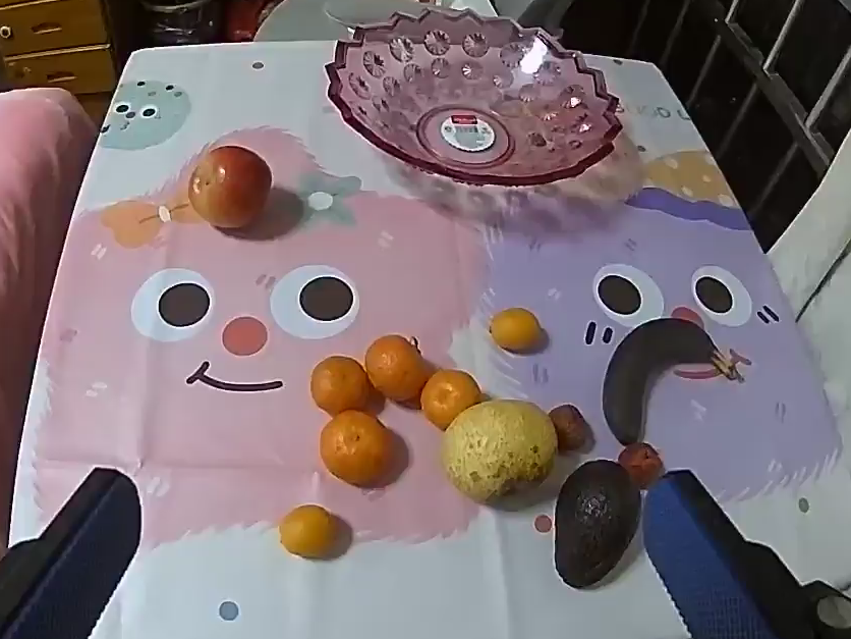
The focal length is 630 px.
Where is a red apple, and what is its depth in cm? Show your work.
Location: (230, 185)
Opposite edges: (216, 227), (242, 147)
Span in the image = sqrt((242 - 216)**2 + (227 - 147)**2) = 84 px
True span ~ 7.1 cm
Distance from the camera = focal length * true span / span in the image = 630 * 7.1 / 84 = 53.2 cm
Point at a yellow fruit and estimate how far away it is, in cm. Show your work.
Location: (499, 448)
Opposite edges: (444, 470), (553, 425)
Span in the image = sqrt((553 - 444)**2 + (470 - 425)**2) = 118 px
True span ~ 7.3 cm
Distance from the camera = focal length * true span / span in the image = 630 * 7.3 / 118 = 39.0 cm
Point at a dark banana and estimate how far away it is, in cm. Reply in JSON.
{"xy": [653, 371], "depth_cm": 47.5}
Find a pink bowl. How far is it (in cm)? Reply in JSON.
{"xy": [475, 100], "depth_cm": 64.6}
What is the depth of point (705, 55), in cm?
80.8
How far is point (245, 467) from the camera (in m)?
0.410
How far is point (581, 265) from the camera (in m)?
0.533
